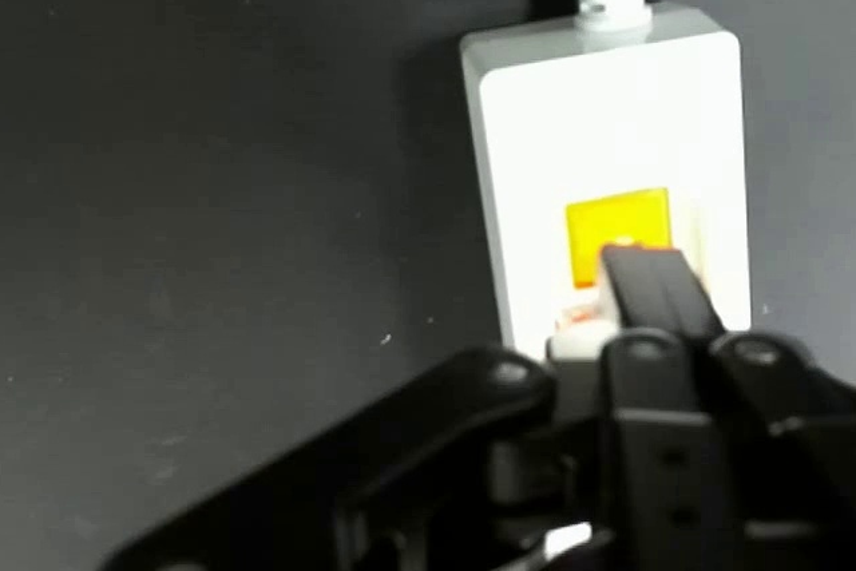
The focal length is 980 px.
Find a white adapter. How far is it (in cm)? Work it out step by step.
Position in the image: (605, 107)
Opposite edges: (482, 196), (744, 160)
Size in pixels = √((744 − 482)² + (196 − 160)²) = 264 px
Actual size ≈ 5.1 cm
Depth = focal length × actual size / size in pixels = 980 × 5.1 / 264 = 18.9 cm
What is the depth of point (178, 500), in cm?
24.5
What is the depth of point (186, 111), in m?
0.211
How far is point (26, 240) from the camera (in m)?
0.217
